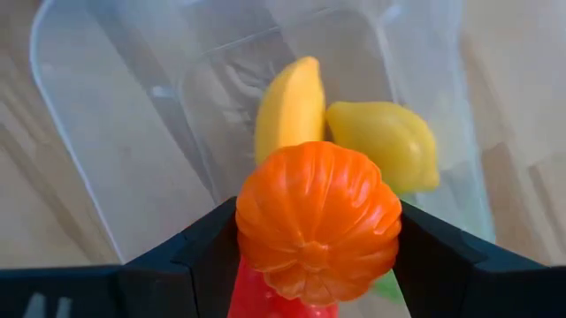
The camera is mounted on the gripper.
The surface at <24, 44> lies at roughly 17.0 centimeters from the camera.
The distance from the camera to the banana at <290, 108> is 12.8 centimeters.
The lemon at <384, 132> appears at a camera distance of 13.3 centimeters.
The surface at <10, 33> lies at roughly 16.9 centimeters from the camera.
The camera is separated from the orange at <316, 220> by 7.8 centimeters.
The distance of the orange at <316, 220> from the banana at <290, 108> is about 6.4 centimeters.
